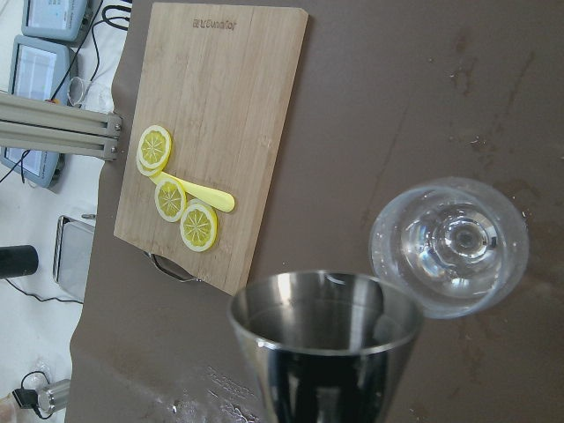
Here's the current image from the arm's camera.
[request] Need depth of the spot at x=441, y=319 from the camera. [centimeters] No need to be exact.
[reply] Approximately 38 centimeters.
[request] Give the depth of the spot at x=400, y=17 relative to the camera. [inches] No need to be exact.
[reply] Close to 15 inches.
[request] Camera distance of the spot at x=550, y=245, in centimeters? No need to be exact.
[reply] Somewhere near 33 centimeters.
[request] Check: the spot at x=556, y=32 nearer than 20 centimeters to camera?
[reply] no
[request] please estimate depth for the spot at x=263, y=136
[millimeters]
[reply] 458 millimeters, roughly.
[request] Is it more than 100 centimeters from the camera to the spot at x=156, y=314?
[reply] no
